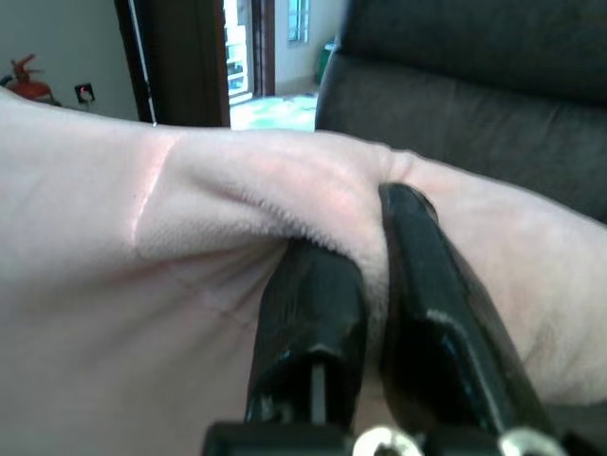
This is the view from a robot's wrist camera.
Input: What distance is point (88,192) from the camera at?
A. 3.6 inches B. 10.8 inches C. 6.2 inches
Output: A
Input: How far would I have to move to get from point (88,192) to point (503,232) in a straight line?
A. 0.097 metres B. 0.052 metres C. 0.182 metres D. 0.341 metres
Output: A
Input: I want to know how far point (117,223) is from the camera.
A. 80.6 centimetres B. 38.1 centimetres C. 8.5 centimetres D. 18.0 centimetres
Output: C
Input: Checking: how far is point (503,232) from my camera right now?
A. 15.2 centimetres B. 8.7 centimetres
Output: B
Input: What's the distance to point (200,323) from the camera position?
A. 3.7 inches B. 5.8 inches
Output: A
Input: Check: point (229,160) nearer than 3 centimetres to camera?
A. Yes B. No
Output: B
